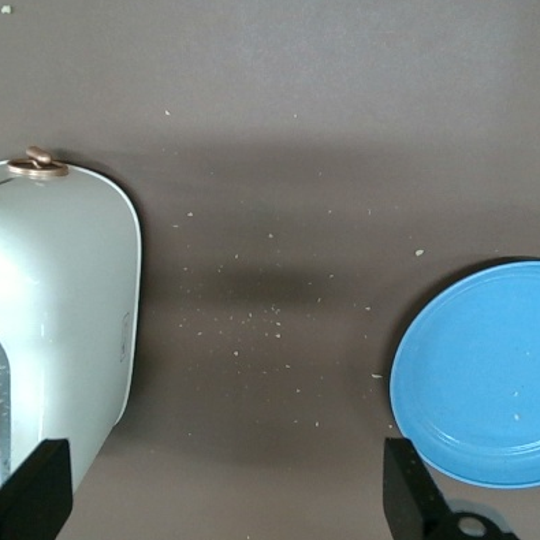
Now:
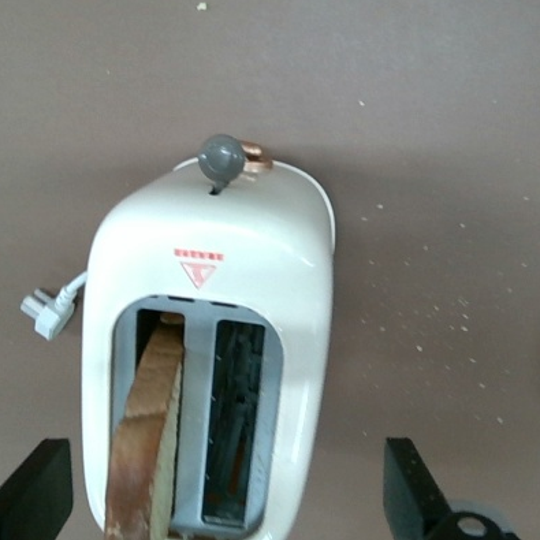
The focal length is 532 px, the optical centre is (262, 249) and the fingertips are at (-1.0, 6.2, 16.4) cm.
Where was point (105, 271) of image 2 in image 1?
out of view
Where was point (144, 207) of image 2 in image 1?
out of view
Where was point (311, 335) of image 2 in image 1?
[36, 349]
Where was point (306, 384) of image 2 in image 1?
[38, 394]
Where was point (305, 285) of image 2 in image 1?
[26, 300]
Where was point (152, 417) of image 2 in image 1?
out of view
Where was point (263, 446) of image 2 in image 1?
[4, 450]
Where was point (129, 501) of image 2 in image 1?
out of view
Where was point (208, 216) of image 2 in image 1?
out of view
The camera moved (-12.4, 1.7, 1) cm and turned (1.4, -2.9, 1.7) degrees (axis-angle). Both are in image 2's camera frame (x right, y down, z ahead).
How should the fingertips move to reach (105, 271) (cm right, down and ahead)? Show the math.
In image 1: out of view, so can't triangulate
Depth ≈ 26.1 cm
Right of the camera = (x - centre x) * depth / focal length = (105 - 262) * 26.1 / 532 = -7.7 cm
Down from the camera = (y - centre y) * depth / focal length = (271 - 249) * 26.1 / 532 = 1.1 cm
From the fingertips = (right, down, depth) - fingertips = (-7.7, 1.1, 26.1) - (-1.0, 6.2, 16.4) = (-6.7, -5.1, 9.7) cm
Is that point where the fingertips would close? no
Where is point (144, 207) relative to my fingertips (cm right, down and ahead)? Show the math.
In image 1: out of view, so can't triangulate
Depth ≈ 25.8 cm
Right of the camera = (x - centre x) * depth / focal length = (144 - 262) * 25.8 / 532 = -5.7 cm
Down from the camera = (y - centre y) * depth / focal length = (207 - 249) * 25.8 / 532 = -2.0 cm
From the fingertips = (right, down, depth) - fingertips = (-5.7, -2.0, 25.8) - (-1.0, 6.2, 16.4) = (-4.7, -8.2, 9.4) cm
Is that point where the fingertips would close? no
